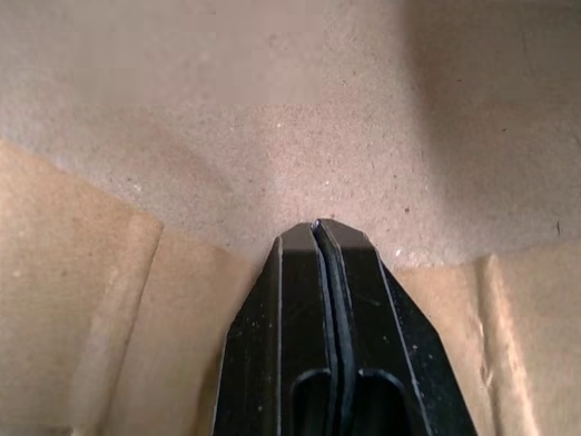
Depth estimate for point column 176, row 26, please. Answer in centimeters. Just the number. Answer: 12.9
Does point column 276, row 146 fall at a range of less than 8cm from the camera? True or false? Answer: false
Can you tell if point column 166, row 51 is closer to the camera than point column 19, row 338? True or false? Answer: false
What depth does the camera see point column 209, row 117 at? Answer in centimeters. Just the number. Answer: 11.3
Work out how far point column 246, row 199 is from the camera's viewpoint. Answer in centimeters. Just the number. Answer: 10.4
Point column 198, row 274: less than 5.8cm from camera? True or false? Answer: false
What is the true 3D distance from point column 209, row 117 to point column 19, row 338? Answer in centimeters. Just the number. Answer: 6.6
